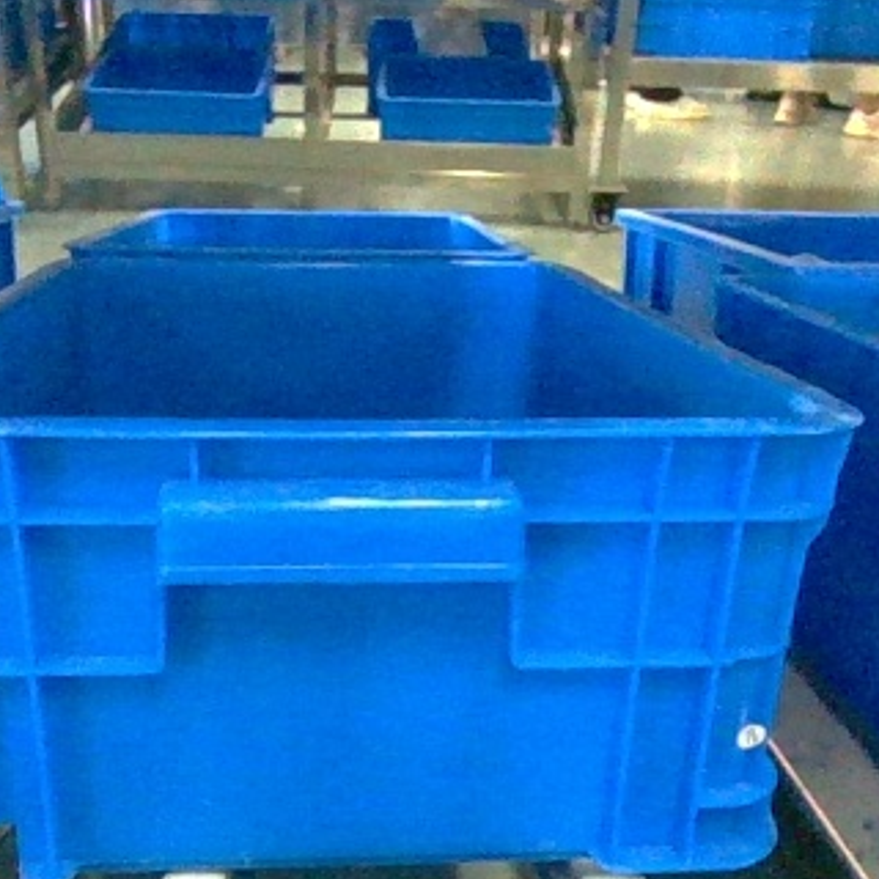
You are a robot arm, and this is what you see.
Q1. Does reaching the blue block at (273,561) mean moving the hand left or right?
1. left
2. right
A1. 1. left

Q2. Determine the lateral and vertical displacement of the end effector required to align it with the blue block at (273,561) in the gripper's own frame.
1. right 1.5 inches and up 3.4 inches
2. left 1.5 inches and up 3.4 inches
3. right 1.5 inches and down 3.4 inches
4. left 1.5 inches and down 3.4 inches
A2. 4. left 1.5 inches and down 3.4 inches

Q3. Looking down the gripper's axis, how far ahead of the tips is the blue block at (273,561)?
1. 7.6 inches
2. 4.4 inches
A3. 1. 7.6 inches

